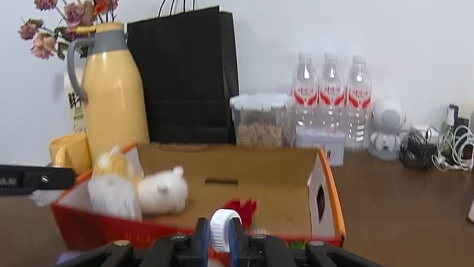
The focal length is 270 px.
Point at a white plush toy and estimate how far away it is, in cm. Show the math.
Position in the image: (163, 192)
Edges: (157, 172), (167, 212)
Span in pixels = sqrt((167 - 157)**2 + (212 - 172)**2) = 41 px
Real span ~ 5.6 cm
Distance from the camera = focal length * real span / span in pixels = 270 * 5.6 / 41 = 36.9 cm
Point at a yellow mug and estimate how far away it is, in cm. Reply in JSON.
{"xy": [69, 150], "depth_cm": 50.4}
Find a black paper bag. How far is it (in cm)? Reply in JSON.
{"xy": [184, 53], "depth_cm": 55.1}
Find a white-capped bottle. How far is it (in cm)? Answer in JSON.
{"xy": [357, 79], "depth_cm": 52.1}
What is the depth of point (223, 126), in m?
0.576
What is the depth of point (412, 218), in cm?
31.4
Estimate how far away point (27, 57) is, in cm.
84.1
